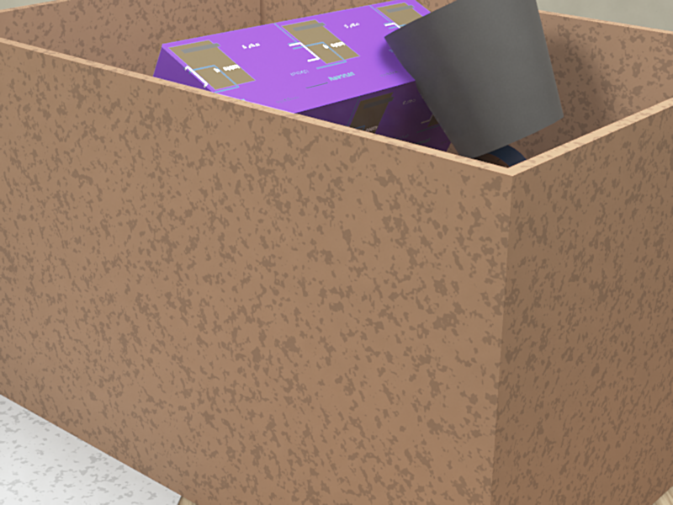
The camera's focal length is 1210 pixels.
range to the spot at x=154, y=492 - 0.63 m
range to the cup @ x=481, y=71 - 0.62 m
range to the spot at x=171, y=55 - 0.58 m
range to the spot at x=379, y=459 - 0.52 m
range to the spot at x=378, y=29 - 0.67 m
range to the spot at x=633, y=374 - 0.56 m
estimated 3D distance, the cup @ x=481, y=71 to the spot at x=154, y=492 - 0.28 m
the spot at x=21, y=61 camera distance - 0.61 m
